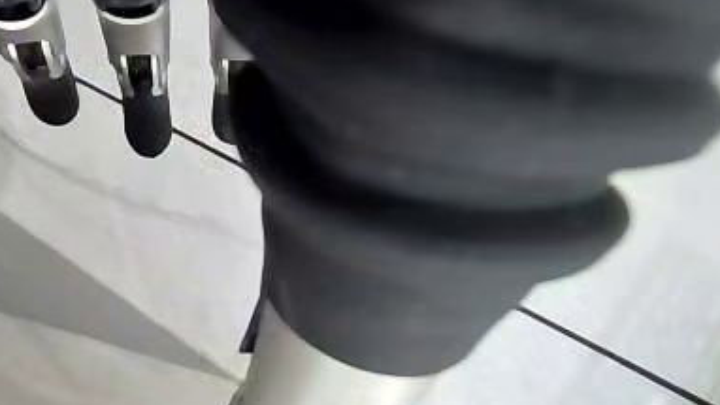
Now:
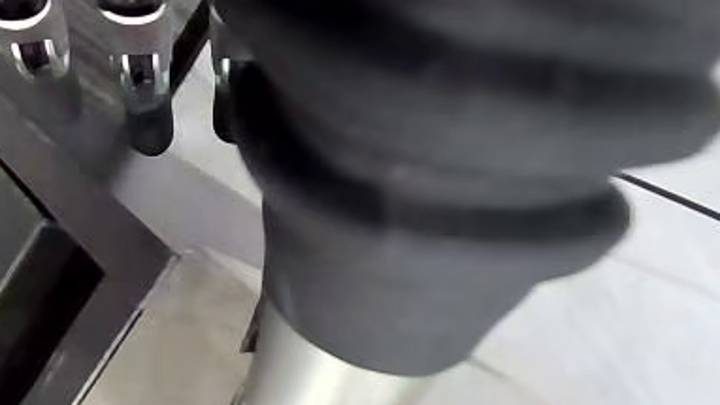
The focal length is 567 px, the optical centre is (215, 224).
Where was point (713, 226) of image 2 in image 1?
hidden
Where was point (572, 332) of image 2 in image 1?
hidden
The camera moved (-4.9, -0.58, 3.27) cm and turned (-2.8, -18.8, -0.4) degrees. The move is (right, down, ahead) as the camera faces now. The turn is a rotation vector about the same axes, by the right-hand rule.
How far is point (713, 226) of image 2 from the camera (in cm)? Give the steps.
Same point in image 1: hidden, so can't triangulate
Depth by eye ≈ 43.6 cm
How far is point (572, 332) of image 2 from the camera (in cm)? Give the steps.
Same point in image 1: hidden, so can't triangulate
Depth by eye ≈ 46.9 cm
